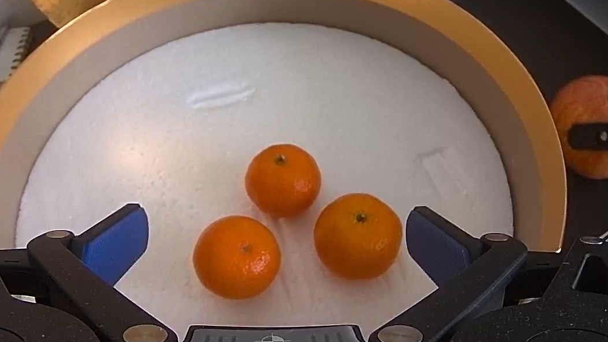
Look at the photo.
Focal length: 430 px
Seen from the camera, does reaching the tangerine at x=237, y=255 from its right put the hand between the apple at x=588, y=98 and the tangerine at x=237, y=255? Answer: yes
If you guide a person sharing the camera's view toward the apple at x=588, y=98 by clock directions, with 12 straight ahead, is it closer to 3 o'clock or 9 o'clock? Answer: 3 o'clock
